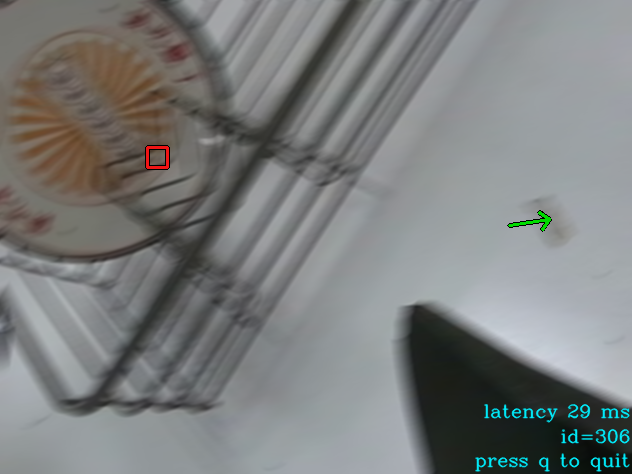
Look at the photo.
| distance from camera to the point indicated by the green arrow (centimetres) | 34.4 |
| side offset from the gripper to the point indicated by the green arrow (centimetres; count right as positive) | 16.5 |
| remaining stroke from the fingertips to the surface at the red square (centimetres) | 25.2 |
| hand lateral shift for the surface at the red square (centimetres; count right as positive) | -4.2 |
